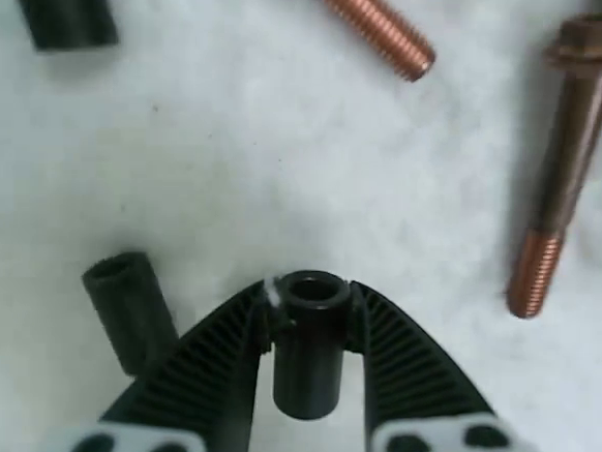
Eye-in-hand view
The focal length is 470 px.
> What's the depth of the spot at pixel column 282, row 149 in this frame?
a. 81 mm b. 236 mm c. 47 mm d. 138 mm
d
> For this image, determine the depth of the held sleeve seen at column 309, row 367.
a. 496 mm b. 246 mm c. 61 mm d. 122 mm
d
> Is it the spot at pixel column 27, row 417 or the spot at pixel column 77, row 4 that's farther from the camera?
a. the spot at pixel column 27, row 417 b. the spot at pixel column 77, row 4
a
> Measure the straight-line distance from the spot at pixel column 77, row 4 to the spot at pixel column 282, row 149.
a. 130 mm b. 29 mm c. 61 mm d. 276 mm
c
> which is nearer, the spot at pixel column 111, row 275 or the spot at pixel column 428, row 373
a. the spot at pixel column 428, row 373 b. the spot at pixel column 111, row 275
a
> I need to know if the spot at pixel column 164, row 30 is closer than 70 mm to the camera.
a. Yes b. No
b
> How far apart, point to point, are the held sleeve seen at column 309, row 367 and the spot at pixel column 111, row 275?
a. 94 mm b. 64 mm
b
